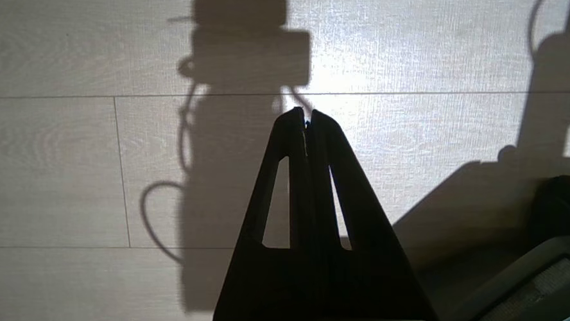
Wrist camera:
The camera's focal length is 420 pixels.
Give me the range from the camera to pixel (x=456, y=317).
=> 361 millimeters
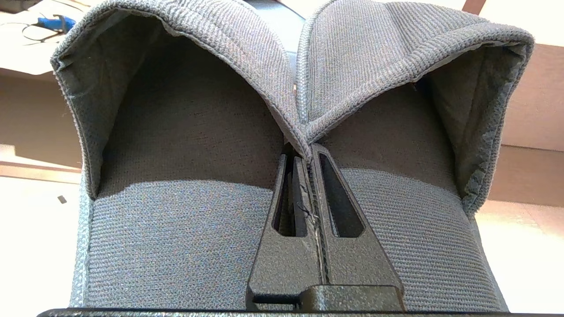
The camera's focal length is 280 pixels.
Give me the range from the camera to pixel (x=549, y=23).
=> 566 millimeters
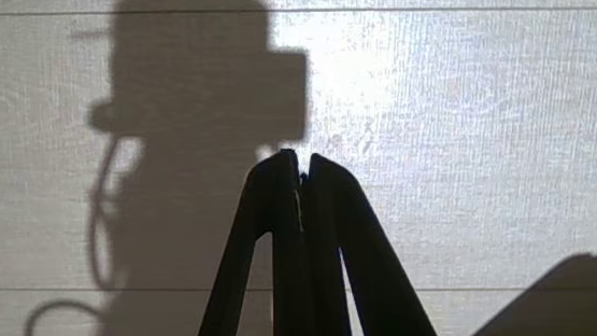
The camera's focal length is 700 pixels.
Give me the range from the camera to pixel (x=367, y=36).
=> 484 millimeters
